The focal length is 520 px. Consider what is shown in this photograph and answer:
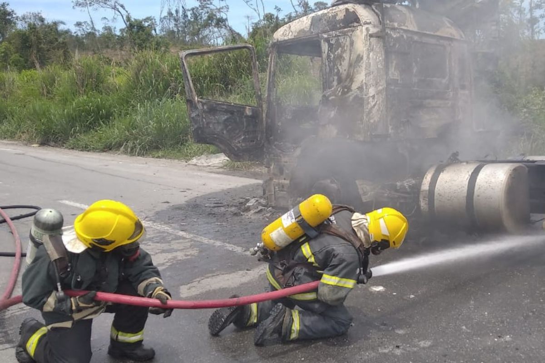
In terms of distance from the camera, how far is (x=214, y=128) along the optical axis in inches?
227

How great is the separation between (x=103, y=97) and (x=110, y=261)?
44.3ft

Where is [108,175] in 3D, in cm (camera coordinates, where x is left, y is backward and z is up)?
(294, -930, 11)

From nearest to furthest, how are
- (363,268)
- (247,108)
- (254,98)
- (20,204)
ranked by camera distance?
(363,268), (247,108), (20,204), (254,98)

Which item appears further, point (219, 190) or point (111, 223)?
point (219, 190)

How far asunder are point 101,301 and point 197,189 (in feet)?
17.5

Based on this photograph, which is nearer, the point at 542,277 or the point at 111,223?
the point at 111,223

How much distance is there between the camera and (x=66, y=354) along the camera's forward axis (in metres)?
2.66

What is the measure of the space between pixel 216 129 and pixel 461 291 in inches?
125

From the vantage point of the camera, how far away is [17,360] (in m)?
2.92

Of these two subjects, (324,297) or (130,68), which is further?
(130,68)

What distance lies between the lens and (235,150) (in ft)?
19.1

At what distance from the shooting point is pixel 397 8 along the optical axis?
497 cm

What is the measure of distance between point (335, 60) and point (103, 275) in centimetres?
306

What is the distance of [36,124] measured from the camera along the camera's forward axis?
15898 millimetres

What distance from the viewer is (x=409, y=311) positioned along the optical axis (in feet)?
11.2

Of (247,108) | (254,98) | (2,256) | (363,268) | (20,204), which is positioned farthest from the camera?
(254,98)

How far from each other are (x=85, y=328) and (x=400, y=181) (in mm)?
3003

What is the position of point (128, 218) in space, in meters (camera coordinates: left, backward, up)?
(0.73, -2.64, -0.19)

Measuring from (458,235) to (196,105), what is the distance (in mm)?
3003

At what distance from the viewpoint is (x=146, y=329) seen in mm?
3328

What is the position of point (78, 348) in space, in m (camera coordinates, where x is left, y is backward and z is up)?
(1.01, -2.70, -0.87)

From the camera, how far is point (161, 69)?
47.1 ft
